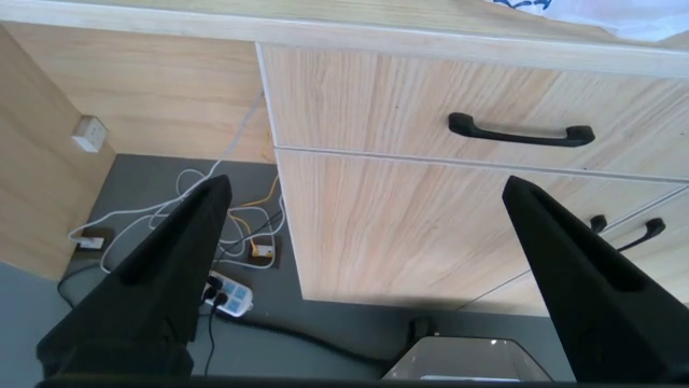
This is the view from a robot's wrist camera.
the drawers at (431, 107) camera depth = 28.1 cm
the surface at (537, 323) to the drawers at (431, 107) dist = 89.8 cm
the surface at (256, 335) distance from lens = 88.7 cm
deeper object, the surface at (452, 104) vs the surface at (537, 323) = The surface at (537, 323)
